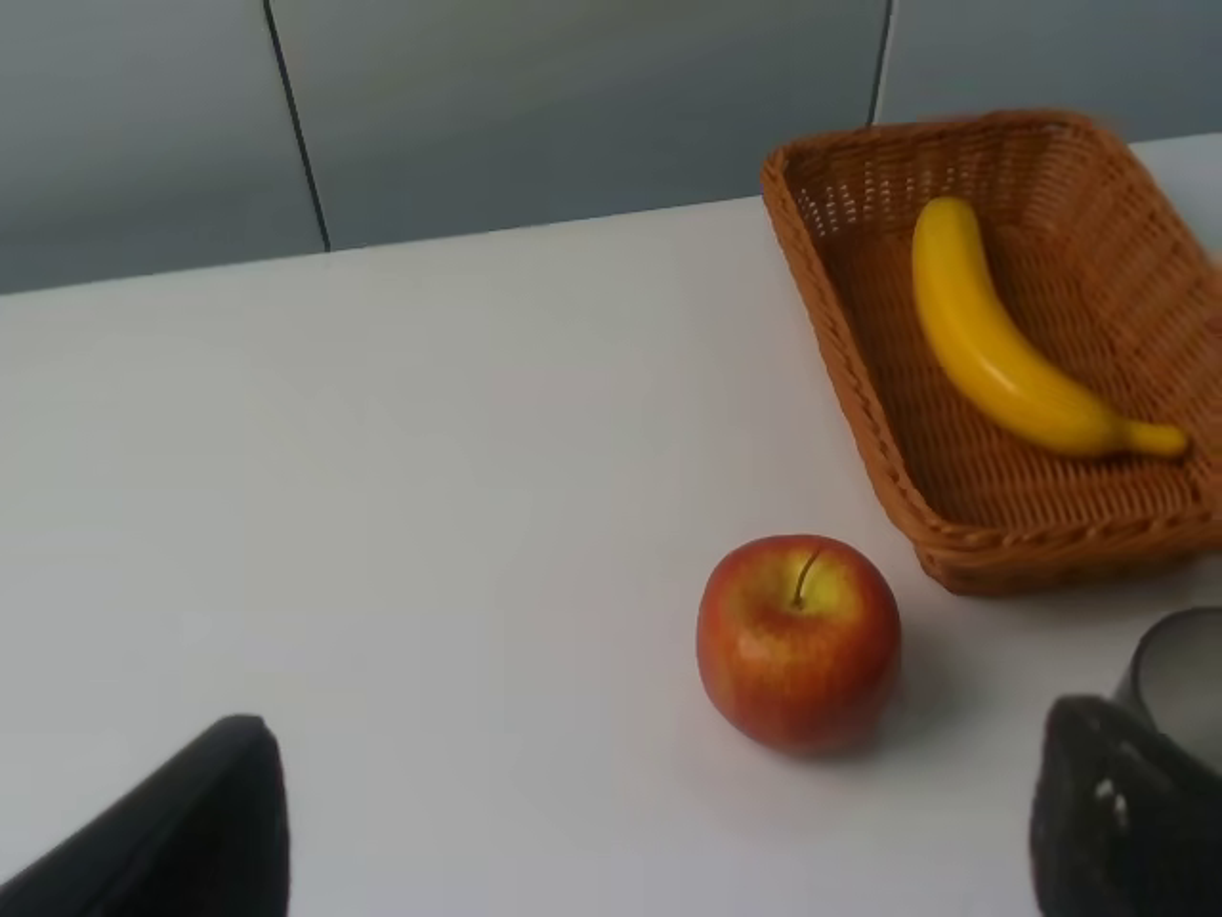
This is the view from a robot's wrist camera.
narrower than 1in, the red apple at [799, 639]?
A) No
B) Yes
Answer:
A)
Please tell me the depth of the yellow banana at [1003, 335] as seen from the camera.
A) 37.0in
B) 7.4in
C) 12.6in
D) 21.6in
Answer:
D)
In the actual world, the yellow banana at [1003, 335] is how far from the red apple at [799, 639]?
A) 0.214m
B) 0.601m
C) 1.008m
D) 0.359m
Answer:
A)
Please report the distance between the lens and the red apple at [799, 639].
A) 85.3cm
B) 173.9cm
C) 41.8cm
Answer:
C)
